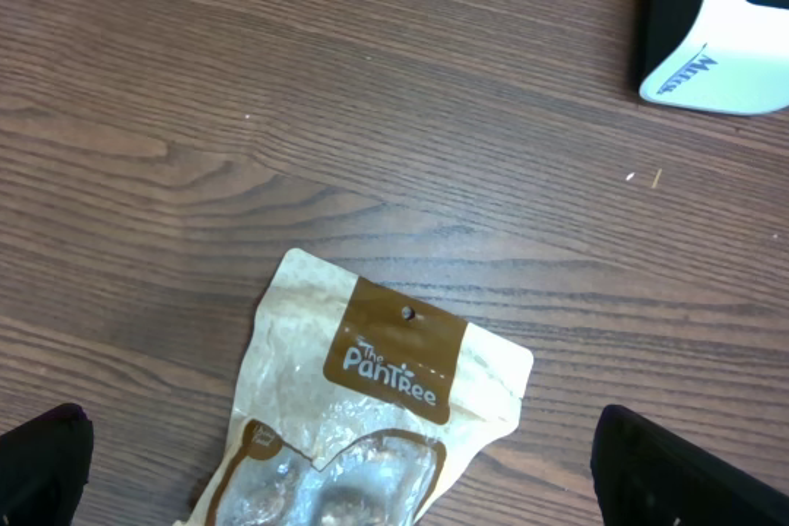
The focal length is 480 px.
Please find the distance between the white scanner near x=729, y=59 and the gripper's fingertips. 29.4 cm
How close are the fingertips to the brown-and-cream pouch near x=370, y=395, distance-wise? 15.4 cm
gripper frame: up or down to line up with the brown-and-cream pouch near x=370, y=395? down
